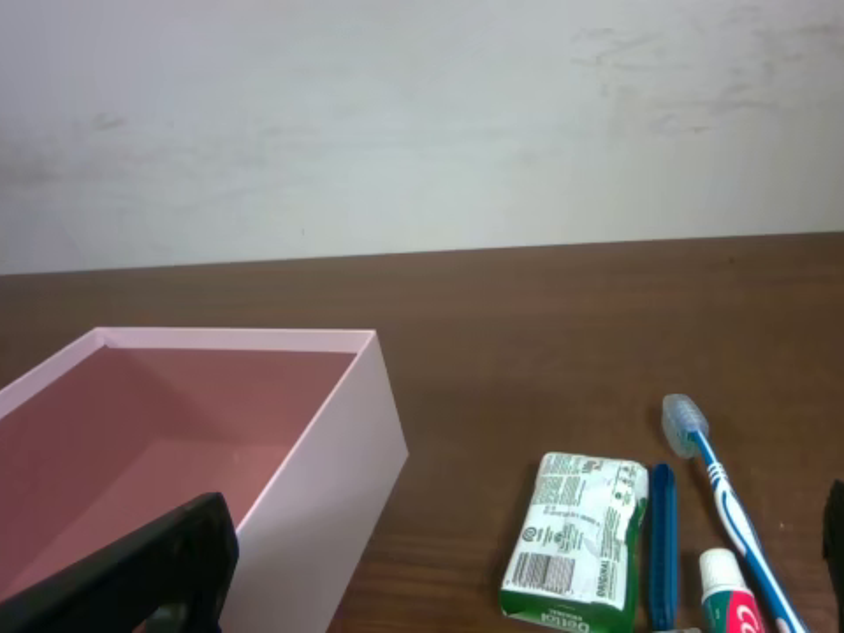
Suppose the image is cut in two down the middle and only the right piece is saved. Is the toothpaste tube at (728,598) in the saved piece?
yes
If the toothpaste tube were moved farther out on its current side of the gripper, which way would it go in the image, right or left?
right
